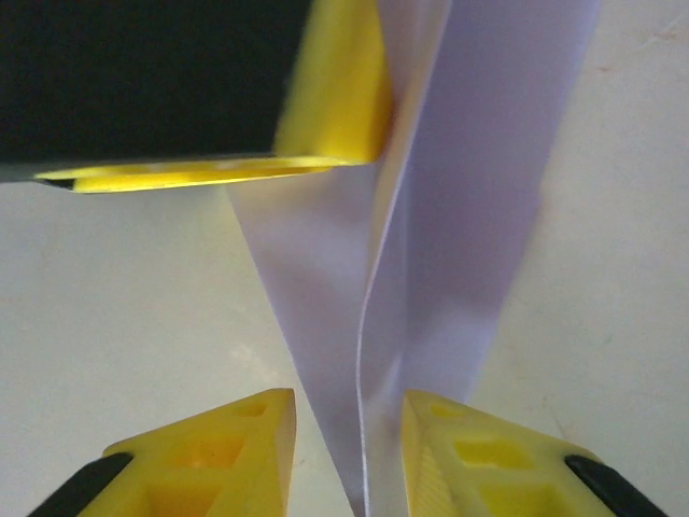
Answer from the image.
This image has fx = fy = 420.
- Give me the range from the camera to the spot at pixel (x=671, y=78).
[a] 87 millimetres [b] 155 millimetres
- a
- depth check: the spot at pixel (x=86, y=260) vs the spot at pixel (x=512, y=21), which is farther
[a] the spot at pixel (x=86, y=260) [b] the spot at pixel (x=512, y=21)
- a
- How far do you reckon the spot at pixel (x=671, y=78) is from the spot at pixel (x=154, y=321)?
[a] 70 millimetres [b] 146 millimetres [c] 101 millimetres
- b
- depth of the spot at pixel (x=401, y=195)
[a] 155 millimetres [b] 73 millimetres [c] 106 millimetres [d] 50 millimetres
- c
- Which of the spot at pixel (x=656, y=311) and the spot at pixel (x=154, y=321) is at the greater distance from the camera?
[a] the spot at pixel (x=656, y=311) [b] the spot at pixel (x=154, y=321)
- b
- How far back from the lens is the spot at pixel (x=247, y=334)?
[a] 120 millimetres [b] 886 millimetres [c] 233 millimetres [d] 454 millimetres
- a
